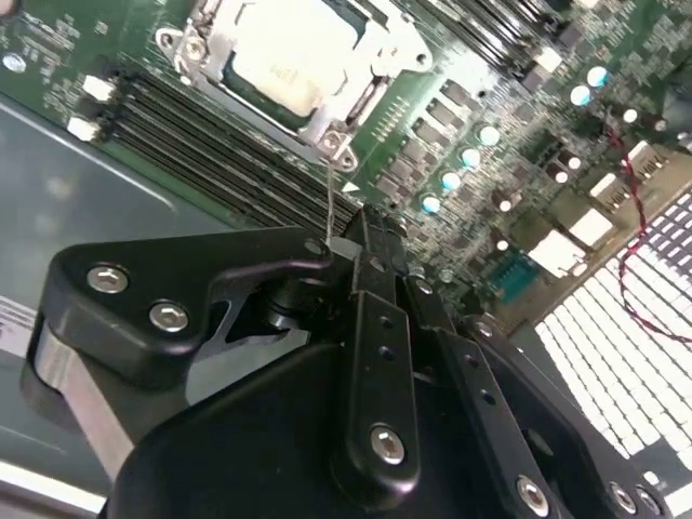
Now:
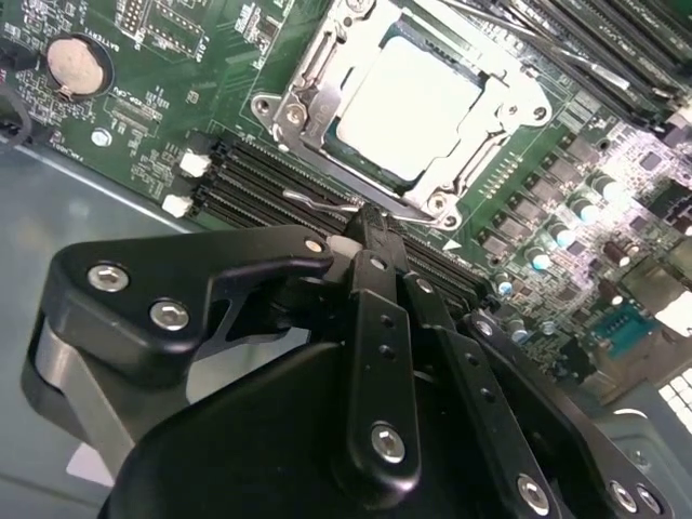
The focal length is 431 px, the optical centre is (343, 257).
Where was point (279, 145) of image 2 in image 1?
[181, 77]
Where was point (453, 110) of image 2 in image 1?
[336, 49]
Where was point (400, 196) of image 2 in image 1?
[297, 133]
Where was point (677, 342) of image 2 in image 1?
[553, 284]
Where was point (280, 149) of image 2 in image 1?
[185, 83]
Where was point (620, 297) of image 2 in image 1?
[505, 243]
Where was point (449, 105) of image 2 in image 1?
[334, 45]
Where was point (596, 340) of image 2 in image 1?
[492, 289]
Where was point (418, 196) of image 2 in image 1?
[313, 134]
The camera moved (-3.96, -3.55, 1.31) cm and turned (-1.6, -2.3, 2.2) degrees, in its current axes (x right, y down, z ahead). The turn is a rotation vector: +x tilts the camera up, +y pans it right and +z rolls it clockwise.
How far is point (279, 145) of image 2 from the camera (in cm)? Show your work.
Same point in image 1: (181, 77)
Lens distortion: small
Corrected for the turn = (181, 77) rotated by (1.6, 2.3, -2.2) degrees = (192, 71)
Parallax in x = 192 - 279 = -87 px
Pixels from centre = 192 - 343 = -151 px
Depth = (focal length * move right - pixels from centre * move ahead) / parallax = (431 * (-3.96) - (-151) * 1.31) / (-87) = (-1706.76 - (-197.81)) / (-87) = -1508.95 / (-87) = 17.3 cm
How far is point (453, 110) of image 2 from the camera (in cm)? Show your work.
Same point in image 1: (336, 49)
Lens distortion: small
Corrected for the turn = (336, 49) rotated by (1.6, 2.3, -2.2) degrees = (345, 34)
Parallax in x = 345 - 453 = -108 px
Pixels from centre = 345 - 343 = 2 px
Depth = (focal length * move right - pixels from centre * move ahead) / parallax = (431 * (-3.96) - 2 * 1.31) / (-108) = (-1706.76 - 2.62) / (-108) = -1709.38 / (-108) = 15.8 cm
